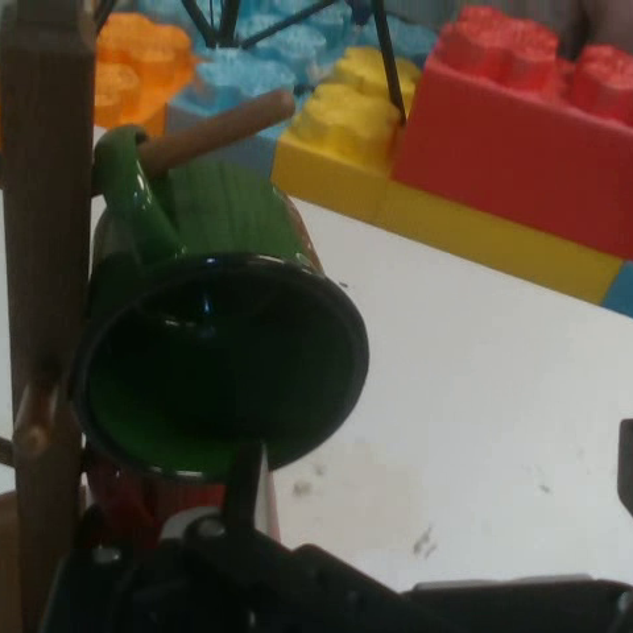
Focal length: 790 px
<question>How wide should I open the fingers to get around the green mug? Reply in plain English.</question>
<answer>From the image, the width of the green mug is estimated at 8.6 cm.</answer>
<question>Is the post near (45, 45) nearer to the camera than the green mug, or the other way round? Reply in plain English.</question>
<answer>Comparing how far the green mug and the post near (45, 45) are from the camera, the nearer is the post.</answer>
